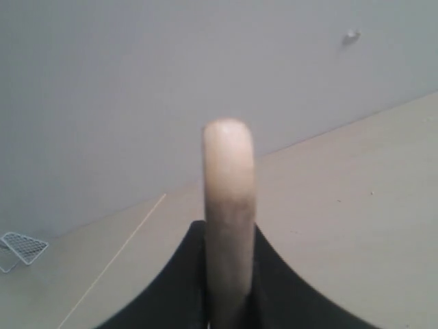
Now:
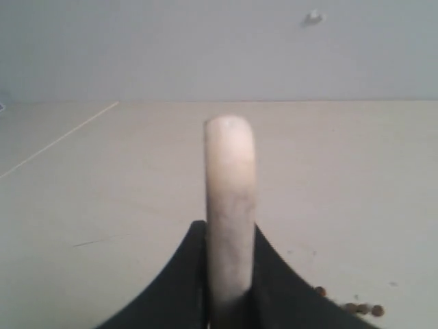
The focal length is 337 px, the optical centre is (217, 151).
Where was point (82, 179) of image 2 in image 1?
hidden
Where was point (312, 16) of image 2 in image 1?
[350, 36]
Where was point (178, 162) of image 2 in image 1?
[274, 217]
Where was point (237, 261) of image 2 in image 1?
moved
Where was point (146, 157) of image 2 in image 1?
hidden
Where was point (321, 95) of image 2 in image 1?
[386, 105]
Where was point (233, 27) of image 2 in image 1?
[273, 77]
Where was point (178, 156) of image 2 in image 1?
[270, 212]
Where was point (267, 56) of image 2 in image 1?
[316, 90]
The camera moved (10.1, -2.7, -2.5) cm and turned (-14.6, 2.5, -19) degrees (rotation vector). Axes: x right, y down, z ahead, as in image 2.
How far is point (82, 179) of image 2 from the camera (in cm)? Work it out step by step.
In image 1: hidden, so can't triangulate
Depth by eye ≈ 53.7 cm
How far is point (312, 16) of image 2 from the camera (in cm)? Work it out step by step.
In image 1: (350, 36)
Lens distortion: small
Without the rotation = (350, 36) rotated by (14.6, -2.5, 19) degrees = (395, -11)
Parallax in x = 395 - 312 = 83 px
Pixels from centre = 395 - 217 = 178 px
Depth = (focal length * move right - pixels from centre * move ahead) / parallax = (337 * 10.1 - 178 * (-2.5)) / 83 = (3403.7 - (-445)) / 83 = 3848.7 / 83 = 46.4 cm
